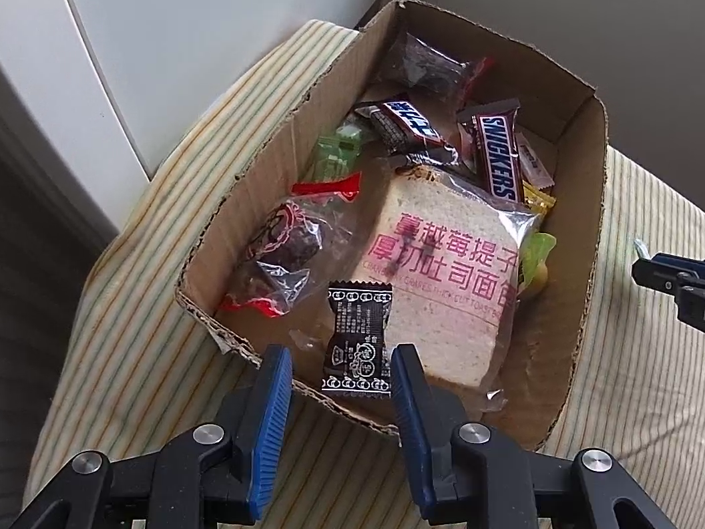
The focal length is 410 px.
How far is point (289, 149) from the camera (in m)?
0.21
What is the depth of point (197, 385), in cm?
18.8
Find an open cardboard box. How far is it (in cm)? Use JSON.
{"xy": [588, 233], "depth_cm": 18.5}
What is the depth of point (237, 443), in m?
0.07
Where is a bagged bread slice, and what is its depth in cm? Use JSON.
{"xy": [448, 274], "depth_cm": 18.1}
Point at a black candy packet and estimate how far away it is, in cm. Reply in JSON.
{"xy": [358, 334], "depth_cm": 16.5}
